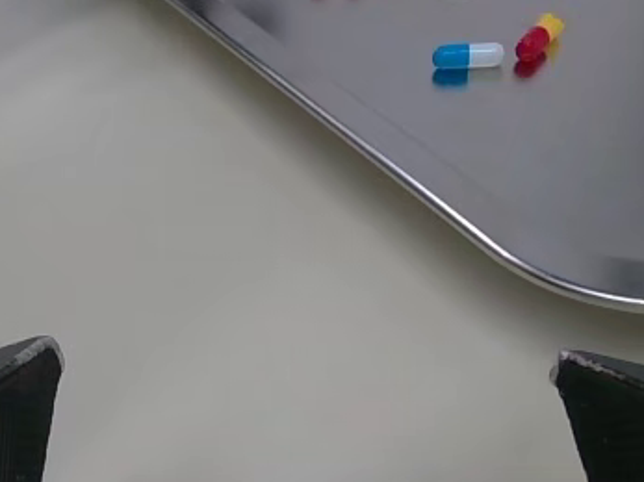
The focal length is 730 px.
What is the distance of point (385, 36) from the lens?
0.858ft

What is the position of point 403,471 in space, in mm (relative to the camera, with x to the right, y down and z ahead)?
(17, 49, 151)

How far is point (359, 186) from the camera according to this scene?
0.22 meters

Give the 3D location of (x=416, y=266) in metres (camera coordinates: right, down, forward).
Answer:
(0.024, 0.007, 0.193)

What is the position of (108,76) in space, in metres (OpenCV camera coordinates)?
(-0.080, -0.061, 0.271)

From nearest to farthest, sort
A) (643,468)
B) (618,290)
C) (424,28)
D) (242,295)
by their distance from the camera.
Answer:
(643,468) < (618,290) < (242,295) < (424,28)

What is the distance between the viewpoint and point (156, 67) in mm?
271

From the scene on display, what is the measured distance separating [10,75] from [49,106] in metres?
0.03

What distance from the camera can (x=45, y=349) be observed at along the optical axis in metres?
0.09

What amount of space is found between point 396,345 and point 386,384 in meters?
0.01

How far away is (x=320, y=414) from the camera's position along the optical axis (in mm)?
164

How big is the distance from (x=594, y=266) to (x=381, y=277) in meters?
0.05

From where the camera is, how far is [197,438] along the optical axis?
0.16 metres

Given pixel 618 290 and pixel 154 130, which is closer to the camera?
pixel 618 290

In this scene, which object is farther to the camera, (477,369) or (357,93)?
(357,93)

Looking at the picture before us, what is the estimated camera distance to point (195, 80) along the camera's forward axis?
26.2 cm

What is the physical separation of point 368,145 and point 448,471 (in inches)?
3.48

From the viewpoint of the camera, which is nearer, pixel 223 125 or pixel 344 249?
pixel 344 249

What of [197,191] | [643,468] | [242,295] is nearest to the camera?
[643,468]

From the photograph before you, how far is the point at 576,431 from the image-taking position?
10.1 centimetres

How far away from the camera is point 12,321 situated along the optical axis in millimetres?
194

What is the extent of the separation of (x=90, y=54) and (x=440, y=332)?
185 millimetres

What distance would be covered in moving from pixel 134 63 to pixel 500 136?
138 millimetres
